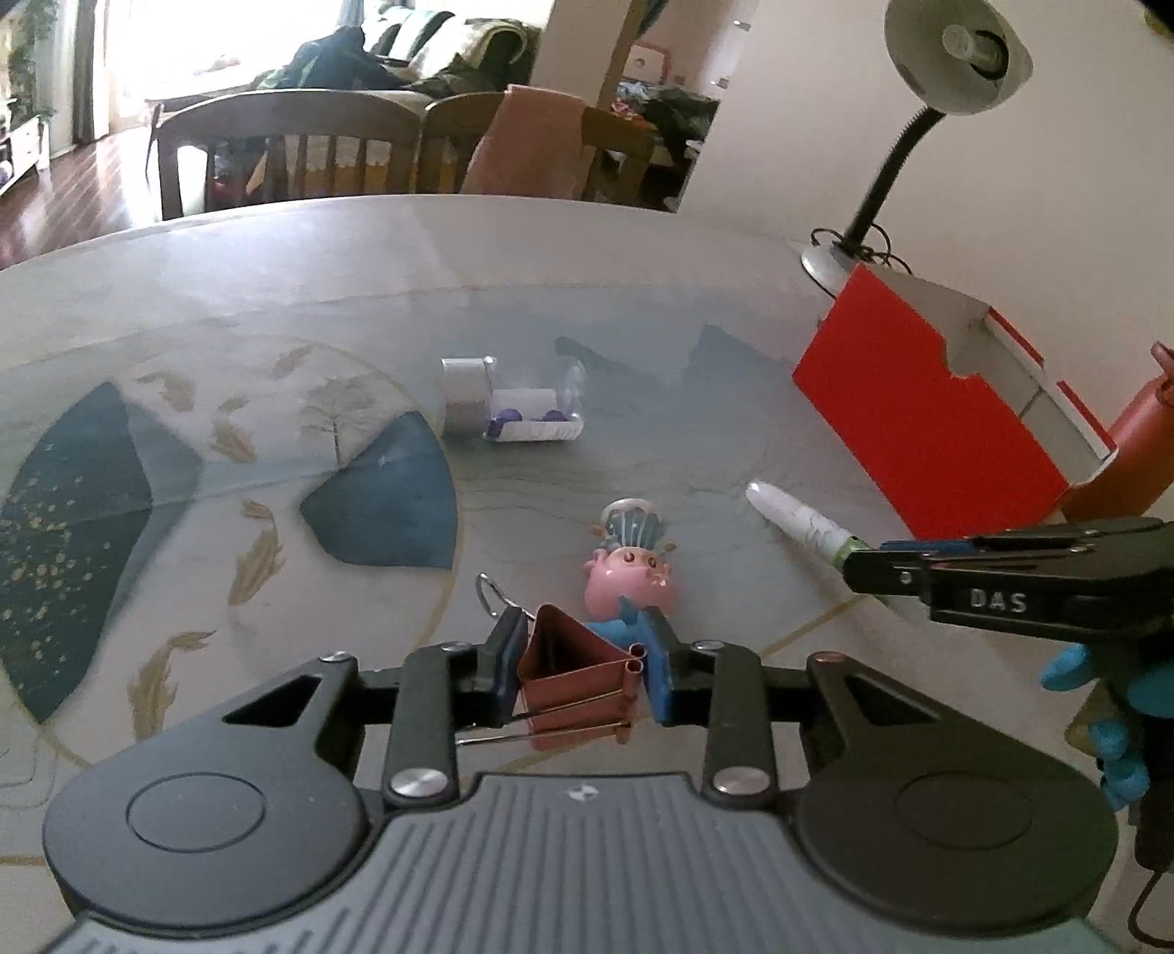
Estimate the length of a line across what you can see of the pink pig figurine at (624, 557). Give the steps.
Real size ~ 2.7 cm
Opposite edges: (584, 564), (657, 553)
Size in pixels = sqrt((657 - 584)**2 + (564 - 553)**2) = 74 px
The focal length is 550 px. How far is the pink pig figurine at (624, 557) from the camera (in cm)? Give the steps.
Distance = focal length * real size / size in pixels = 550 * 2.7 / 74 = 20.1 cm
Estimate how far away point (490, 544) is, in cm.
22.0
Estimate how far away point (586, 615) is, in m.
0.210
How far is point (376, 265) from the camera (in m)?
0.334
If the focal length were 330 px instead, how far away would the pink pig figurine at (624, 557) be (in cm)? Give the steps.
Distance = focal length * real size / size in pixels = 330 * 2.7 / 74 = 12.0 cm
